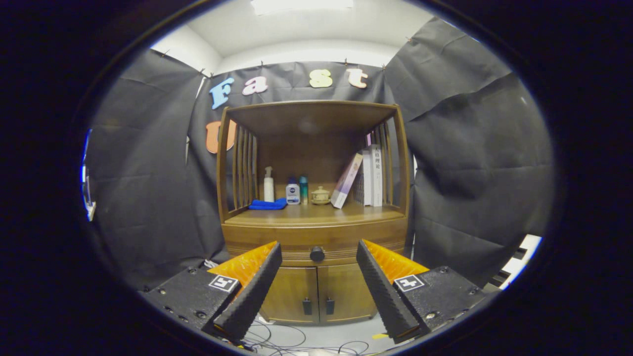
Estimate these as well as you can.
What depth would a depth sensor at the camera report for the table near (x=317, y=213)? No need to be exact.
0.57 metres from the camera.

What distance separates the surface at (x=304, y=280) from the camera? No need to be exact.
The depth is 0.40 metres.

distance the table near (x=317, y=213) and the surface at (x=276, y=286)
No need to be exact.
0.34 metres or so.

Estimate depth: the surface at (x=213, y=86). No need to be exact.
Somewhere near 1.00 metres.

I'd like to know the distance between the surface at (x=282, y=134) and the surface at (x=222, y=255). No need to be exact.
About 1.29 metres apart.

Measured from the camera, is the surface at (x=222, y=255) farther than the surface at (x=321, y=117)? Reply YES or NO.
YES.

